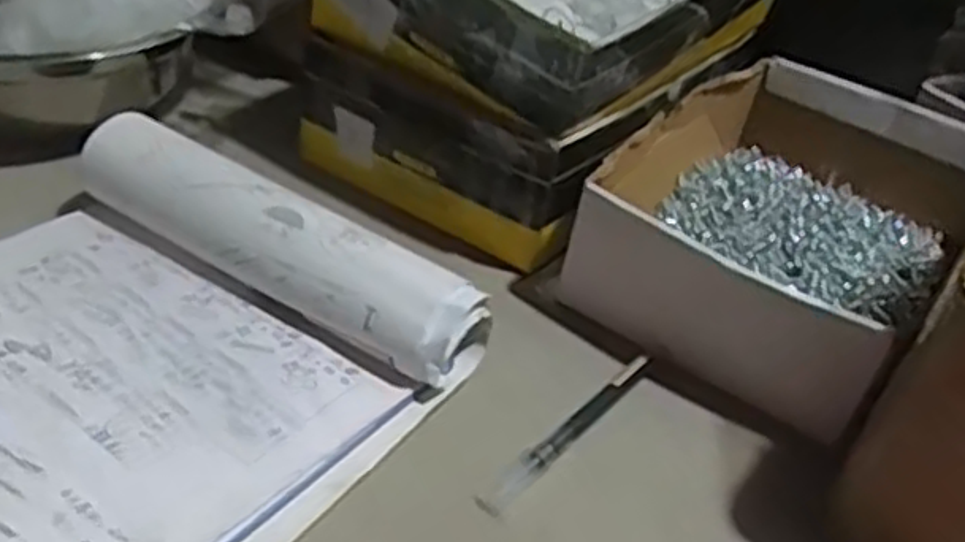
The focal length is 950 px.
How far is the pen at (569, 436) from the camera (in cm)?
41.6
